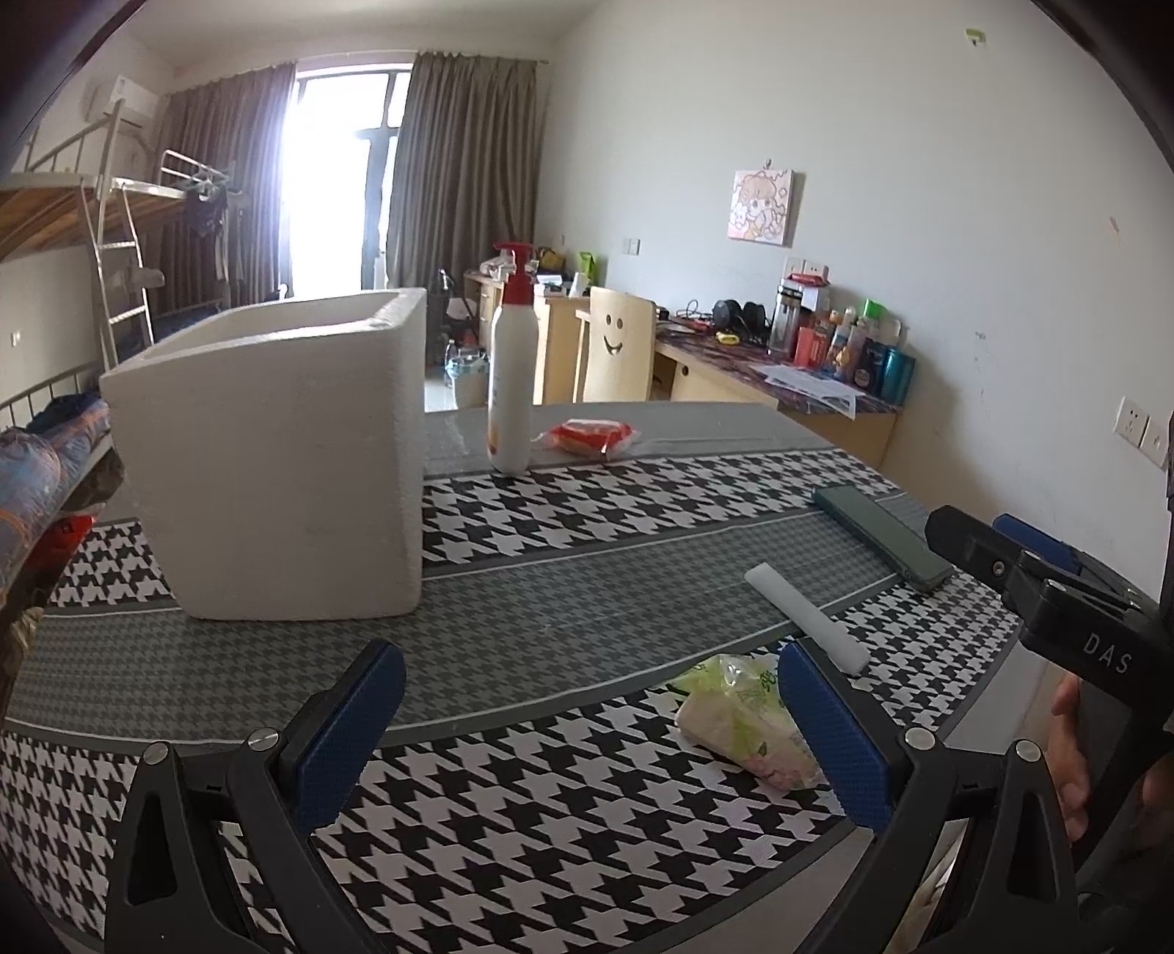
If the white pump bottle @ (511, 389) should be pushed away from the soft green-and-white tissue pack @ (742, 723), do the fingers go on its left or right side in the camera image?
=> Right.
With x set to the white pump bottle @ (511, 389)'s center column, would img[:, :x] contain the soft green-and-white tissue pack @ (742, 723)'s center?
=> No.
In a depth image where larger numbers mean farther from the camera, which would have the smaller value, the red-and-white snack packet @ (591, 437) or the soft green-and-white tissue pack @ (742, 723)?
=> The soft green-and-white tissue pack.
Of left or right, which half of the picture lacks the white foam box @ (294, 455)?
=> Right.
By the rule that equal-sized things look smaller with distance, which of two equal-sized objects at these positions would seem largest, the soft green-and-white tissue pack @ (742, 723) or the white pump bottle @ (511, 389)?
=> The soft green-and-white tissue pack.
